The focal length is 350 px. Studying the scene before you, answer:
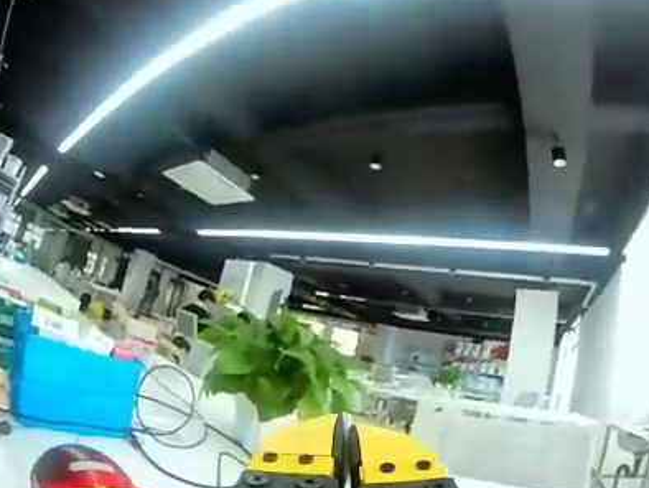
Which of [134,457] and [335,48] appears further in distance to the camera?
[335,48]

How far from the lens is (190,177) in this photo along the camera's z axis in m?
3.993

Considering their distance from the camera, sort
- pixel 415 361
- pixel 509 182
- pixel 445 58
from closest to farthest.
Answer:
pixel 445 58
pixel 509 182
pixel 415 361

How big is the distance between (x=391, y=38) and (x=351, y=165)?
1487 mm

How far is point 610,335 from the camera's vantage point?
9.961ft

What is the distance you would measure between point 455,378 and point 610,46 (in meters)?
3.205

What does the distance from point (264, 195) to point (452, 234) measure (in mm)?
2302

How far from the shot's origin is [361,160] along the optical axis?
124.94 inches

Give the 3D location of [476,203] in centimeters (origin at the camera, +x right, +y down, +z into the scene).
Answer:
(149.2, -40.8, 320.4)

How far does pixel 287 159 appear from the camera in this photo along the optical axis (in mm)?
3472

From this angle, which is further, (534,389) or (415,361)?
(415,361)

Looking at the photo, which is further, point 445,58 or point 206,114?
point 206,114

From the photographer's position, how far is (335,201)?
13.019 feet

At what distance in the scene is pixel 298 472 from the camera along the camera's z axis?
0.228ft

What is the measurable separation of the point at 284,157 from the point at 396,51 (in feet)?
5.629

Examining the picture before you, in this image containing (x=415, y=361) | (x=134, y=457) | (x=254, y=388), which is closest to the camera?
(x=134, y=457)

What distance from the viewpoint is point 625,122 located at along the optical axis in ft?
5.611

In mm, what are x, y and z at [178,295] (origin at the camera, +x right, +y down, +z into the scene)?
(-2359, 810, 5244)

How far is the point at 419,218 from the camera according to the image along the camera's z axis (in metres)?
3.769

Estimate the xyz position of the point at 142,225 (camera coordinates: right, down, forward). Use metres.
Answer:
(-3.374, -0.364, 5.833)

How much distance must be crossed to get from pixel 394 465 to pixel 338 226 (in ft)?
14.483

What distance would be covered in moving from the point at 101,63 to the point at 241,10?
78.27 inches

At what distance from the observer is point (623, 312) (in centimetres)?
274.5
